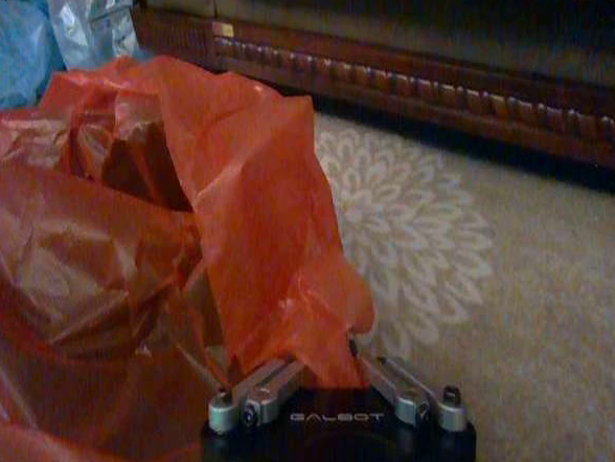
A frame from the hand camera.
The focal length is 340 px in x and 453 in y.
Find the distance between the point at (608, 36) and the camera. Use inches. Approx. 18.3 in
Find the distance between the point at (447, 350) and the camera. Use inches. Approx. 17.4 in
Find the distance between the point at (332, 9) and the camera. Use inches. Approx. 24.8 in
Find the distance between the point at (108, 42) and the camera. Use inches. Approx. 35.4 in
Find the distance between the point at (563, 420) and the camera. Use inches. Approx. 15.0 in
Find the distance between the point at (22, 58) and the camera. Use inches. Approx. 34.3 in
